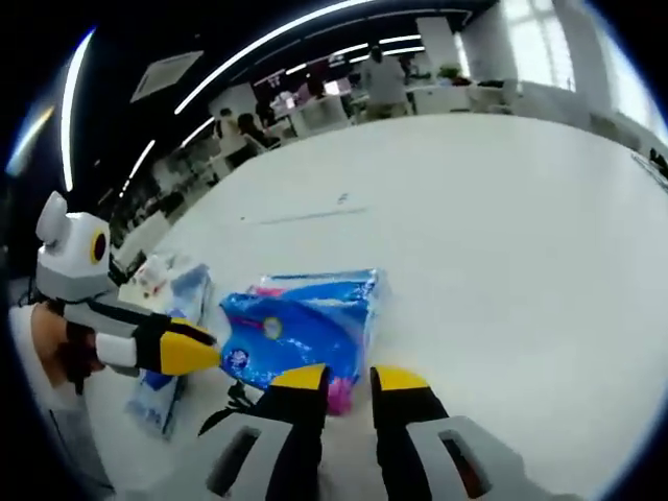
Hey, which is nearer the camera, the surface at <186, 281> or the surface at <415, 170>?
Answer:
the surface at <186, 281>
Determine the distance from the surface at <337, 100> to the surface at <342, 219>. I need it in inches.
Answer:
89.5 inches
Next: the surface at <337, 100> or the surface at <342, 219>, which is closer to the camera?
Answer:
the surface at <342, 219>
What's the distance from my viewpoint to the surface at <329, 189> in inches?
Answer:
13.2 inches
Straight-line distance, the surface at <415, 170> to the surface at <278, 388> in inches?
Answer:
12.7 inches
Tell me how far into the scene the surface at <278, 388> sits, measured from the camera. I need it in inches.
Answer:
3.0 inches
